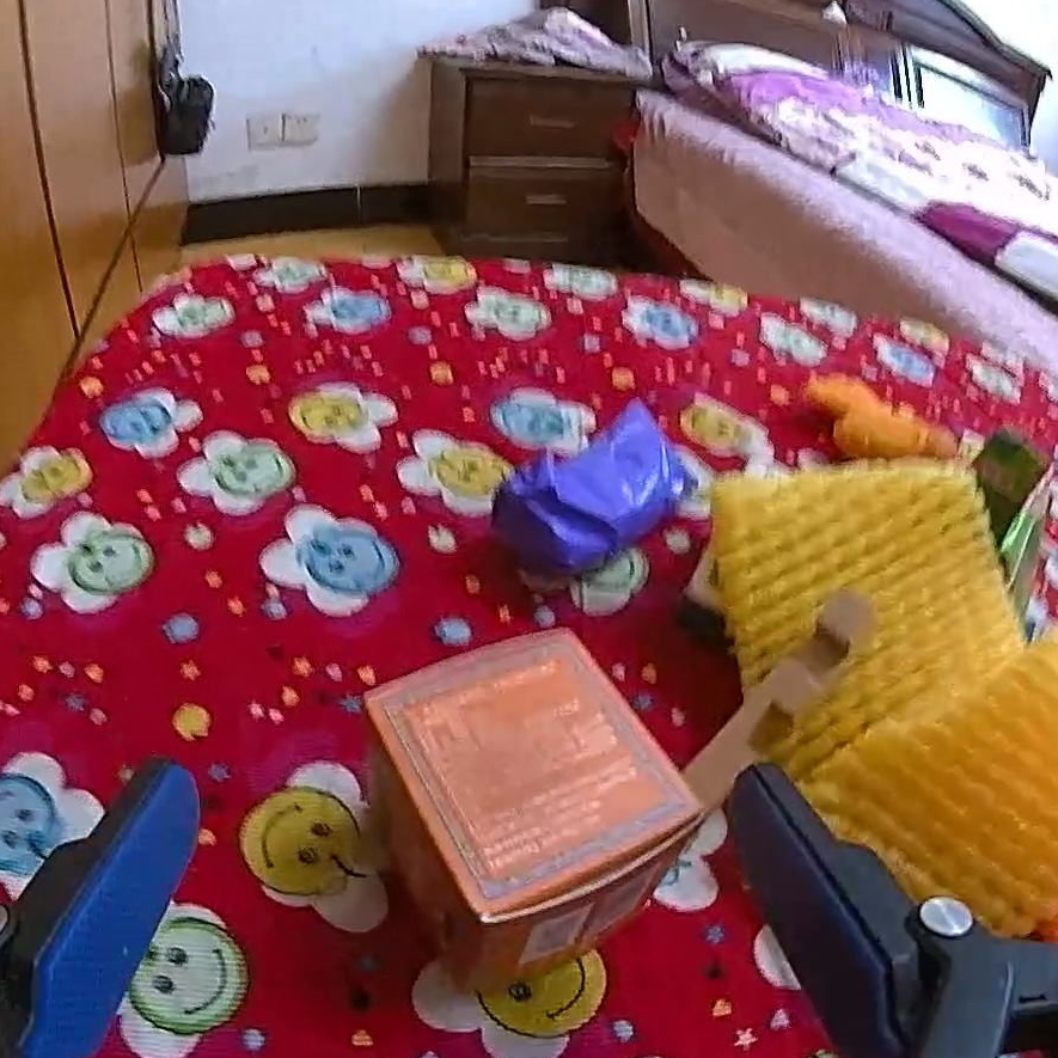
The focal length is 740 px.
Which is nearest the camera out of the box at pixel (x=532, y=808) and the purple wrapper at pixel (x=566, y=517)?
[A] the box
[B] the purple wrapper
A
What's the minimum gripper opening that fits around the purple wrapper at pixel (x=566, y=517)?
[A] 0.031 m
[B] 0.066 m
A
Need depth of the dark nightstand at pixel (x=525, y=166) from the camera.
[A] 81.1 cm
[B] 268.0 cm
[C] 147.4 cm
C
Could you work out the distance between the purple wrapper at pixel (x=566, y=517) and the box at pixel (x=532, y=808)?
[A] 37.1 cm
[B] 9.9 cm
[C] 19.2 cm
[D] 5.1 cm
B
